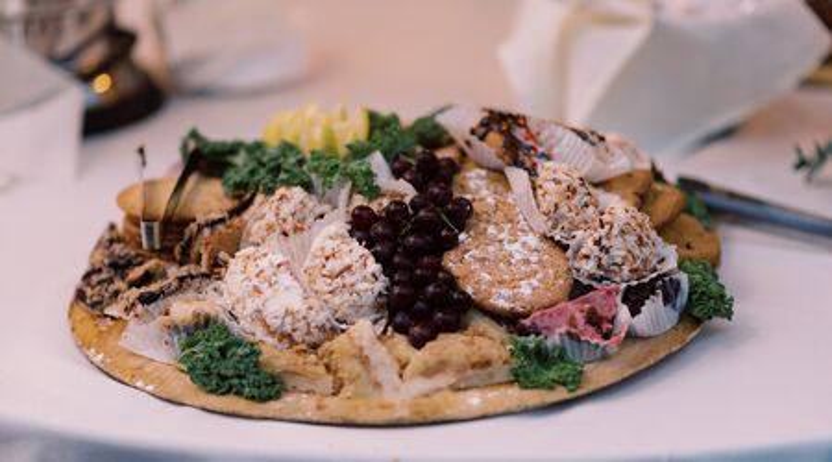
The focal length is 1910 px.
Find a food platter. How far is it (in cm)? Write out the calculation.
Position in the image: (396, 268)
Edge pixels: (80, 291), (718, 252)
Apparent size = sqrt((718 - 80)^2 + (291 - 252)^2) = 639 px
Actual size: about 40.0 cm
Depth = focal length * actual size / apparent size = 1910 * 40.0 / 639 = 119.6 cm
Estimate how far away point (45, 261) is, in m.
1.361
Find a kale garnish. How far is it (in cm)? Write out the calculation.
Position in the image: (226, 364)
Edge pixels: (183, 340), (280, 394)
Apparent size = sqrt((280 - 183)^2 + (394 - 340)^2) = 111 px
Actual size: about 6.6 cm
Depth = focal length * actual size / apparent size = 1910 * 6.6 / 111 = 113.6 cm
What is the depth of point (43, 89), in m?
1.623
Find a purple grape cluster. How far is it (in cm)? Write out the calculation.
Position in the image: (418, 248)
Edge pixels: (416, 154), (420, 346)
Apparent size = sqrt((420 - 416)^2 + (346 - 154)^2) = 192 px
Actual size: about 12.0 cm
Depth = focal length * actual size / apparent size = 1910 * 12.0 / 192 = 119.4 cm
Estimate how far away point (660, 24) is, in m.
1.535
